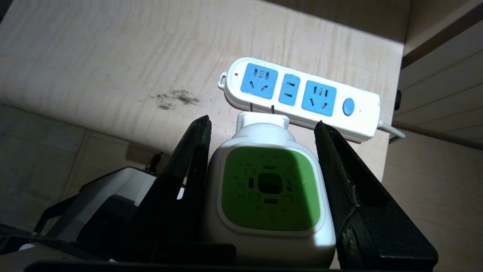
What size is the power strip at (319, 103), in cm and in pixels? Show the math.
Physical size ≈ 18.1 cm
Edge pixels: (220, 75), (379, 120)
Size in the image = sqrt((379 - 220)^2 + (120 - 75)^2) = 165 px
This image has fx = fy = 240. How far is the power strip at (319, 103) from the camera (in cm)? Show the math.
Depth = focal length * physical size / size in the image = 240 * 18.1 / 165 = 26.3 cm
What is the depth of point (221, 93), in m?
0.282
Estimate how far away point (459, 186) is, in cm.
108.1
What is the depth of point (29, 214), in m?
0.988
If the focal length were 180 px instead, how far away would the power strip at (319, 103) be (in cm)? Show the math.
Depth = focal length * physical size / size in the image = 180 * 18.1 / 165 = 19.7 cm
